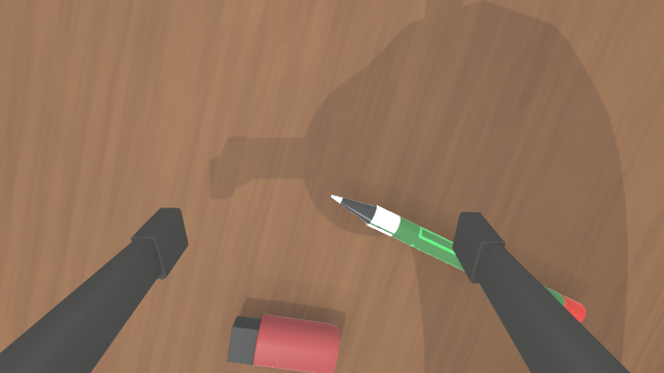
tcp to the marker along the approach axis, how far
(in cm) Answer: 2.3 centimeters
How do I reposition the tool tip sideways and up or down so it's aimed at the plug, in cm? Answer: 1.8 centimeters left, 6.5 centimeters down
Compute the left/right, up/down and forward/back components of the move to the spot at column 174, row 17, in the hand frame. (in cm) Answer: 6.5 centimeters left, 7.5 centimeters up, 5.4 centimeters forward
how far to strafe and how far to raise or lower to aim at the marker
(in cm) Answer: 5.1 centimeters right, 2.2 centimeters down
Estimate the gripper-frame move that brings the fingertips to the spot at column 577, row 42. (in cm) Answer: 12.1 centimeters right, 6.5 centimeters up, 6.2 centimeters forward
Please tell me how far I should go up or down in the tool frame to center on the spot at column 536, row 82. (in cm) Answer: 4.7 centimeters up
On which side, left or right, of the fingers is the spot at column 536, row 82? Answer: Right
